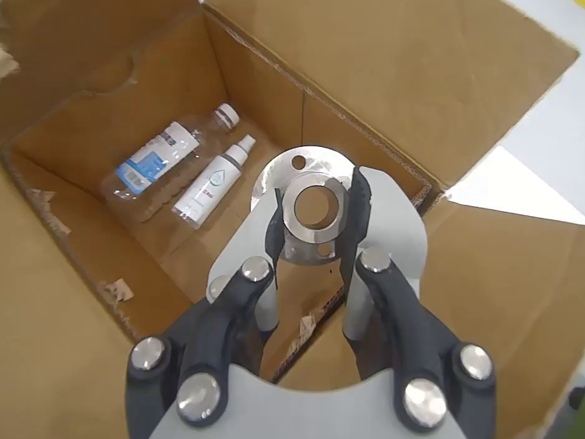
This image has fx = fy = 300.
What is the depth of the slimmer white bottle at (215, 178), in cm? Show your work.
Actual span: about 13.6 cm
Opposite edges: (184, 219), (249, 135)
Span in the image = sqrt((249 - 184)^2 + (219 - 135)^2) = 106 px
Distance = focal length * actual span / span in the image = 300 * 13.6 / 106 = 38.5 cm
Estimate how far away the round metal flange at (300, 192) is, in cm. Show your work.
Actual span: about 5.3 cm
Opposite edges: (290, 262), (308, 146)
Span in the image = sqrt((308 - 290)^2 + (262 - 146)^2) = 117 px
Distance = focal length * actual span / span in the image = 300 * 5.3 / 117 = 13.6 cm
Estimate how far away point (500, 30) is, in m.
0.183
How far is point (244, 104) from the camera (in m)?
0.400
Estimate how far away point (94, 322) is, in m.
0.187
